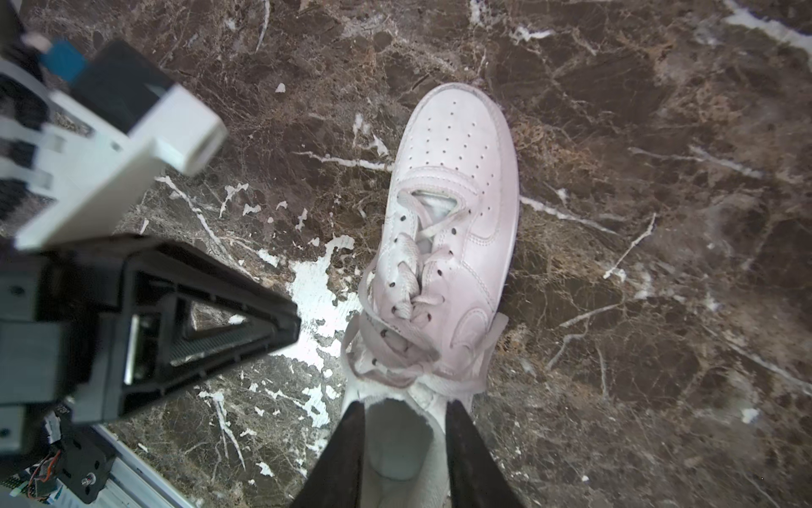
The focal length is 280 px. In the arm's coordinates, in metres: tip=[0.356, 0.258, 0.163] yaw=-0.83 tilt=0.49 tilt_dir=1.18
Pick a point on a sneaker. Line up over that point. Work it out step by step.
Sneaker: at (421, 337)
Spot straight below the gripper: (427, 349)
Offset right in the image ≈ -0.002 m
Offset up in the image ≈ 0.006 m
Image right, in the arm's axes = (cos(yaw), sin(yaw)) = (cos(-0.83), sin(-0.83)) = (0.675, -0.738)
Image up, in the arm's axes = (-sin(yaw), cos(yaw)) = (0.738, 0.675)
Move = offset right × image right + offset up × image up = -0.002 × (0.675, -0.738) + 0.006 × (0.738, 0.675) = (0.003, 0.006) m
Goal = tip + move = (0.356, 0.258) + (0.003, 0.006) = (0.359, 0.264) m
Length of the move = √(0.003² + 0.006²) = 0.007 m
Lined up before moving (within 0.02 m)? 0.007 < 0.02, so yes
